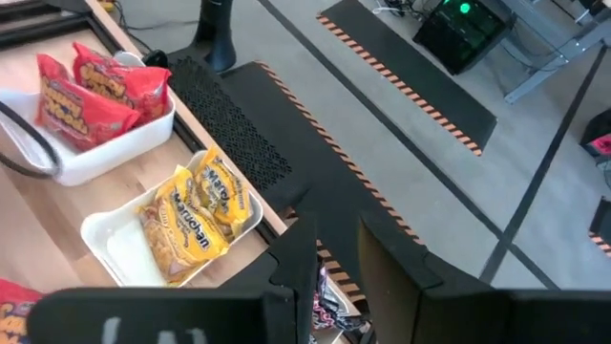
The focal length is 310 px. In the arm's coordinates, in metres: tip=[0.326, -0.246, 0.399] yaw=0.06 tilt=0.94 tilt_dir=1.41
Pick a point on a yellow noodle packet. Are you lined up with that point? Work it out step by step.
Yellow noodle packet: at (225, 200)
Spot straight below the gripper: (233, 326)
Offset right in the image ≈ -0.039 m
Offset up in the image ≈ 0.150 m
Image right, in the arm's axes = (cos(yaw), sin(yaw)) = (cos(0.06), sin(0.06)) = (0.998, 0.060)
Image up, in the arm's axes = (-sin(yaw), cos(yaw)) = (-0.060, 0.998)
Move = offset right × image right + offset up × image up = -0.039 × (0.998, 0.060) + 0.150 × (-0.060, 0.998) = (-0.048, 0.147) m
New position = tip + move = (0.326, -0.246) + (-0.048, 0.147) = (0.278, -0.099) m
Distance to move = √((-0.048)² + 0.147²) = 0.155 m
Lined up (within 0.02 m)? 0.155 ≥ 0.02, so no
